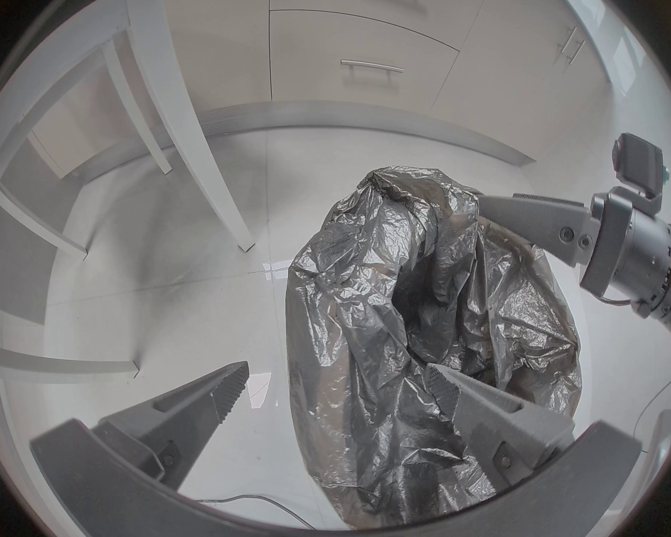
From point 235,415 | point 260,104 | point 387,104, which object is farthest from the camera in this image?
point 387,104

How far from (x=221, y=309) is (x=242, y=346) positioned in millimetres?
73

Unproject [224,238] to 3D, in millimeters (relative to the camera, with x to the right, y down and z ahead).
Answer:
(-217, -59, 337)

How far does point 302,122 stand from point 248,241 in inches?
17.41

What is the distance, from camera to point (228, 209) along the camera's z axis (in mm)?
236

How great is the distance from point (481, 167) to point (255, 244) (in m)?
0.878

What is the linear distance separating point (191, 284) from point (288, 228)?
0.213 m

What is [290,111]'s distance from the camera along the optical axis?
17.53 inches

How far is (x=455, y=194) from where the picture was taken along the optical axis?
0.097 meters

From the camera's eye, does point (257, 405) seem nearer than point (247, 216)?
Yes

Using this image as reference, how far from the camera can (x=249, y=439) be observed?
0.222 meters

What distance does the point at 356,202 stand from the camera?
10.9 cm

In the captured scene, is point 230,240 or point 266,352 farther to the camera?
point 230,240

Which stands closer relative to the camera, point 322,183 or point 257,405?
point 257,405

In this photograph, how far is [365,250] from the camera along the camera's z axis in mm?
87

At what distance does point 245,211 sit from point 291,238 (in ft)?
0.406

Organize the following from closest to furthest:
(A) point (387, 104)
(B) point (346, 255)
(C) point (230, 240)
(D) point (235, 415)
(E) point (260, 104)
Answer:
1. (B) point (346, 255)
2. (D) point (235, 415)
3. (C) point (230, 240)
4. (E) point (260, 104)
5. (A) point (387, 104)

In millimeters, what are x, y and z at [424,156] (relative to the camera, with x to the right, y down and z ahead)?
(296, -371, 546)

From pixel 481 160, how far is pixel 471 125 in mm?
220

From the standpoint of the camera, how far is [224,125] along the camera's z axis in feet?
1.429

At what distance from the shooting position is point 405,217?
0.092 meters

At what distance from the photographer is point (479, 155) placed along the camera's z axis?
65.6 centimetres

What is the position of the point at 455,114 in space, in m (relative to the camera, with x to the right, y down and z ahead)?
(0.386, -0.499, 0.451)
